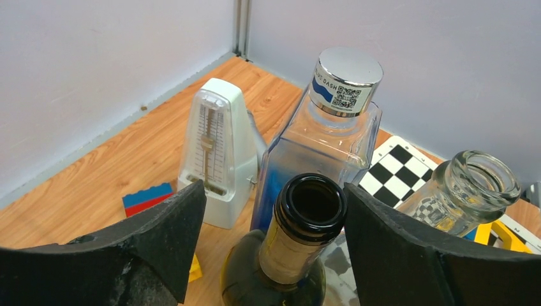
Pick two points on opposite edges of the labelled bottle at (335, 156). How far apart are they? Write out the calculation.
Actual size ~ 5.1 cm
Edges: (283, 127), (365, 173)
Apparent size = sqrt((365 - 283)**2 + (173 - 127)**2) = 94 px
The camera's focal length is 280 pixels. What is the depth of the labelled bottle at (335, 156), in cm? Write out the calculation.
Distance from the camera = focal length * actual size / apparent size = 280 * 5.1 / 94 = 15.2 cm
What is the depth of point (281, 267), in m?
0.13
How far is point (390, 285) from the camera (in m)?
0.09
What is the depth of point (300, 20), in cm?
59.8
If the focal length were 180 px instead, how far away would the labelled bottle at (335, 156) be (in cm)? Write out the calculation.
Distance from the camera = focal length * actual size / apparent size = 180 * 5.1 / 94 = 9.8 cm
